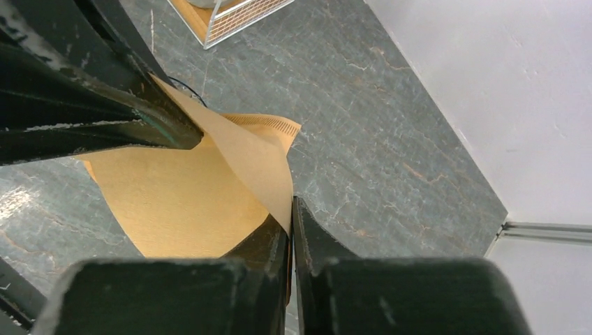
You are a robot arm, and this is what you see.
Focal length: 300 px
camera range to the surface at x=528, y=152 - 23.1 inches
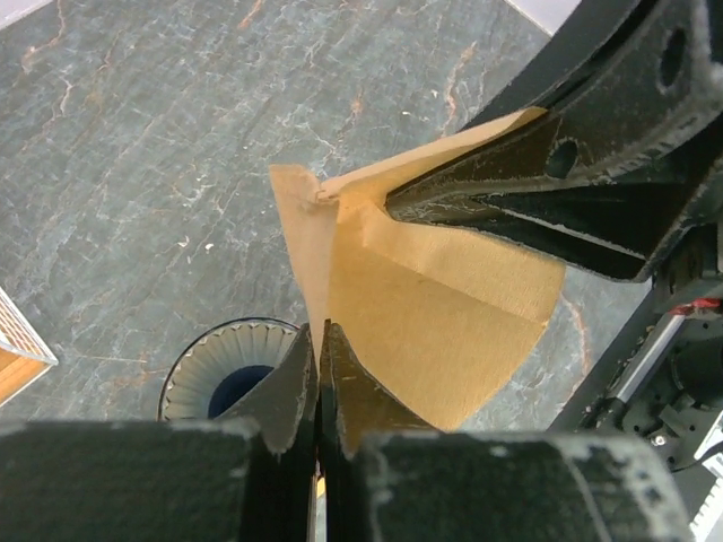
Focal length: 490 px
camera range to the surface at x=165, y=51 - 21.0 inches
